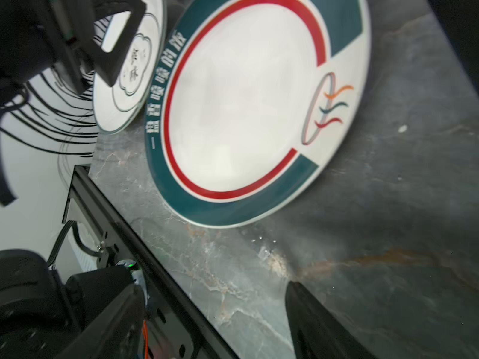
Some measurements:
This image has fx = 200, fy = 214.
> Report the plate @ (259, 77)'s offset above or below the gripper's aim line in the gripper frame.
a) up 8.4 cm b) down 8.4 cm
a
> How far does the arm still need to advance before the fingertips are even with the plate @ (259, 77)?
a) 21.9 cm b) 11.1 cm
b
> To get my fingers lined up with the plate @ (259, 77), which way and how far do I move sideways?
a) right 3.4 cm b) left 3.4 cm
a
